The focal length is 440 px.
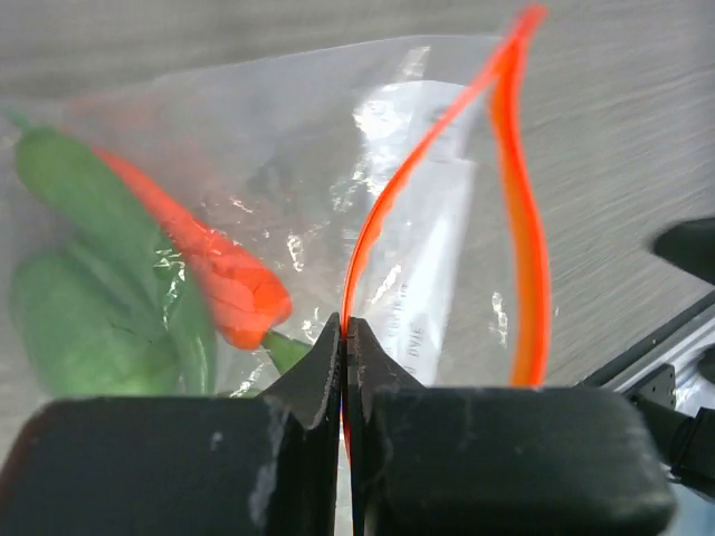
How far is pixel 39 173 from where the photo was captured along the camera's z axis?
0.739ft

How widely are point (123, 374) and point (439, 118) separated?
0.28 metres

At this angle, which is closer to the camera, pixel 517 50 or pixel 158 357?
pixel 158 357

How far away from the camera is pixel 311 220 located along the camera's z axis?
1.008 ft

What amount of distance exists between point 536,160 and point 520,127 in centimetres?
3.6

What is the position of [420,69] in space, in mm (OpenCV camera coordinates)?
(47, -153, 333)

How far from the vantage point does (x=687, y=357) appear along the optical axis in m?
0.60

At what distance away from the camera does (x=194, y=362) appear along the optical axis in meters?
0.27

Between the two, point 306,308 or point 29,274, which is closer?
point 29,274

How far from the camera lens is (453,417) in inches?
1.30

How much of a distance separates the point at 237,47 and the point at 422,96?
0.14 m

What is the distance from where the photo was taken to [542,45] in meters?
0.39

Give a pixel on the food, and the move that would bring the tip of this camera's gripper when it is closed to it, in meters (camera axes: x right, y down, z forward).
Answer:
(67, 290), offset (-0.151, -0.007, 0.081)

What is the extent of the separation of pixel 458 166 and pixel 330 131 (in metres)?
0.12

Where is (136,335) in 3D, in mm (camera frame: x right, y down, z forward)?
(-127, 37, 249)

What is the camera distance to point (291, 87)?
286 mm

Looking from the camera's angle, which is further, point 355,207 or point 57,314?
point 355,207

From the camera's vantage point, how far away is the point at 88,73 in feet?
0.76
